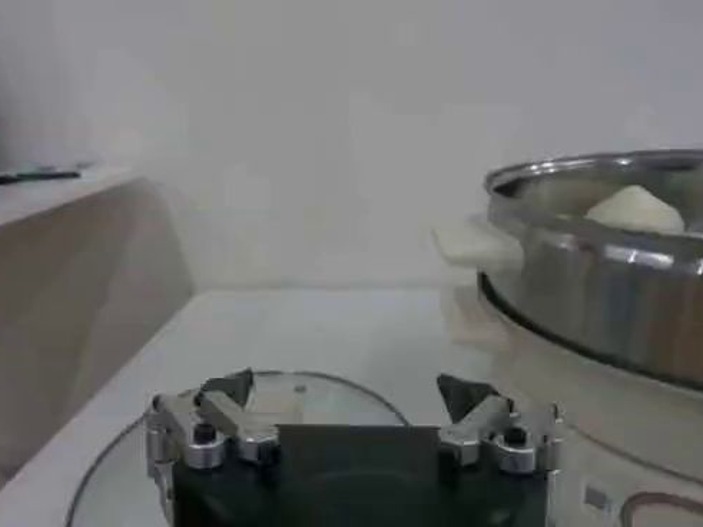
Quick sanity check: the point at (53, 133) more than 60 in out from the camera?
Nope

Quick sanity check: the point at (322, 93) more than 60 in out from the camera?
Nope

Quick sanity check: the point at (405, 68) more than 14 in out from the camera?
Yep

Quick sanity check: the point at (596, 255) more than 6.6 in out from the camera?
Yep

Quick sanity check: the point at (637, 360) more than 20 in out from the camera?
Nope

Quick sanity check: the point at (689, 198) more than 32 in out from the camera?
Nope

